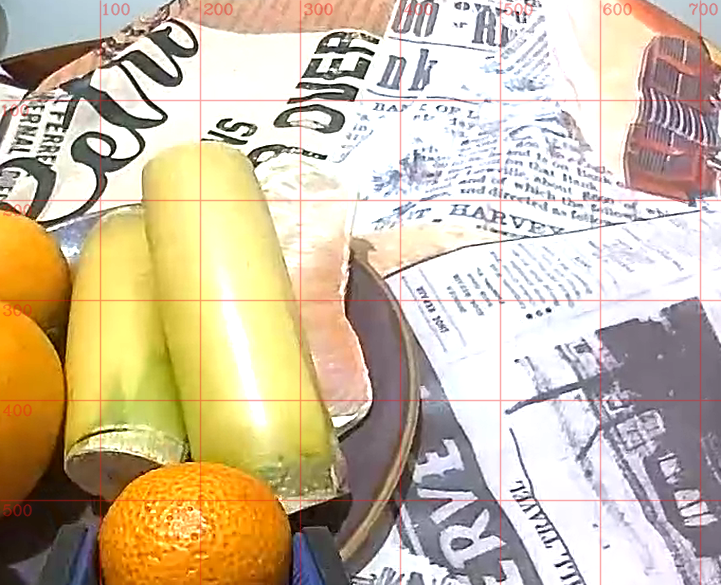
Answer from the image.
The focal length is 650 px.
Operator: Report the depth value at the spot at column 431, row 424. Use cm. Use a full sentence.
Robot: From the viewpoint of this photo, the spot at column 431, row 424 is 18.4 cm away.
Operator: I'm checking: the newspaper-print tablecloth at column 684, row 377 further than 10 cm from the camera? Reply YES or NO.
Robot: YES
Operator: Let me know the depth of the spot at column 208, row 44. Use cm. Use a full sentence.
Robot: The distance from the camera to the spot at column 208, row 44 is 44.2 cm.
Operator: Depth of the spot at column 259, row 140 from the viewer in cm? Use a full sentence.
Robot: As far as I can tell, the spot at column 259, row 140 is 35.1 cm from the camera.
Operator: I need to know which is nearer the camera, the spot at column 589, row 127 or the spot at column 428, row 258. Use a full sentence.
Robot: Between the spot at column 589, row 127 and the spot at column 428, row 258, the lens is nearest to the spot at column 428, row 258.
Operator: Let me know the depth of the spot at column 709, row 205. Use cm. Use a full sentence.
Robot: The z-distance from the camera to the spot at column 709, row 205 is 28.6 cm.
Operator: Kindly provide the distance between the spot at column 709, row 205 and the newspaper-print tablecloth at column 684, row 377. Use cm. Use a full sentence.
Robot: The real-world distance between the spot at column 709, row 205 and the newspaper-print tablecloth at column 684, row 377 is approximately 12.9 cm.
